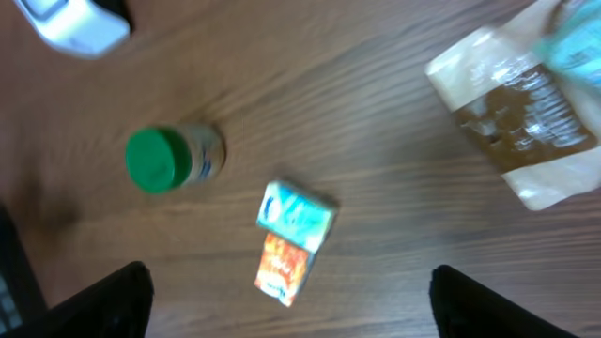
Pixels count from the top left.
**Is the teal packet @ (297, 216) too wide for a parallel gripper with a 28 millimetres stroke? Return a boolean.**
true

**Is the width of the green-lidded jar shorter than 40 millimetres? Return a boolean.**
false

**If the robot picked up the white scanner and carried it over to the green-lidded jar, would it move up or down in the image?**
down

